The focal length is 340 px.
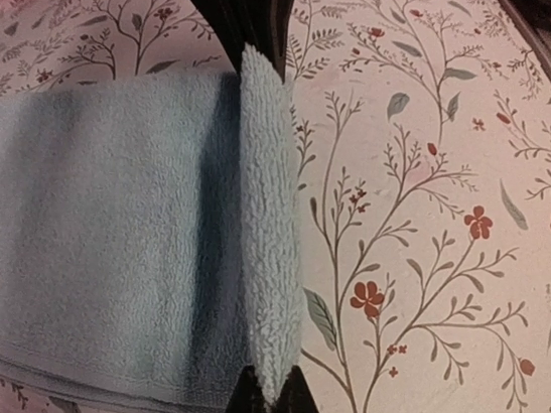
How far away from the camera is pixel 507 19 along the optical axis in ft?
0.82

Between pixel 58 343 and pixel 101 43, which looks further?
pixel 101 43

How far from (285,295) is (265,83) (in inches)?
3.26

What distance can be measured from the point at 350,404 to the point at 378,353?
2.4 centimetres

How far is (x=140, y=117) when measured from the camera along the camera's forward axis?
0.544ft

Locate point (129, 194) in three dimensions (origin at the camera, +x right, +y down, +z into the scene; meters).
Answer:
(-0.067, -0.005, 0.147)

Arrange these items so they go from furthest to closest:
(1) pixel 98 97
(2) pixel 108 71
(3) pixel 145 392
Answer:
1. (2) pixel 108 71
2. (1) pixel 98 97
3. (3) pixel 145 392

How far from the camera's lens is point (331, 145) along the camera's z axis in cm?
17.5

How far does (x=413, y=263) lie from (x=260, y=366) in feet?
0.31

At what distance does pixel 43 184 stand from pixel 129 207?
57 millimetres

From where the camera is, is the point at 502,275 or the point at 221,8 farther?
the point at 502,275

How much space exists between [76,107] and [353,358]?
0.636ft

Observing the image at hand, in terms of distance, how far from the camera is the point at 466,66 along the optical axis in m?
0.21

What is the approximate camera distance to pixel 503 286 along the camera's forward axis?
0.462 feet

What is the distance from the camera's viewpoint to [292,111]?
0.19 m

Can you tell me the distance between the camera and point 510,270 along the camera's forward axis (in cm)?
14.5

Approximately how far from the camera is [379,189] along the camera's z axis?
0.16 m

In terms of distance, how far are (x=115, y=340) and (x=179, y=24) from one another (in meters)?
0.22

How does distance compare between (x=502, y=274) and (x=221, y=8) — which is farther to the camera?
(x=502, y=274)

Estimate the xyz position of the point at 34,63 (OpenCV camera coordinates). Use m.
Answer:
(-0.196, -0.117, 0.216)

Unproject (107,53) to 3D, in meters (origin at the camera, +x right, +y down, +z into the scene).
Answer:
(-0.123, -0.112, 0.214)

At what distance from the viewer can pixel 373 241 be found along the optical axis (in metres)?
0.15

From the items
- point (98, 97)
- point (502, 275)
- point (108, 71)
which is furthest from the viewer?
point (108, 71)
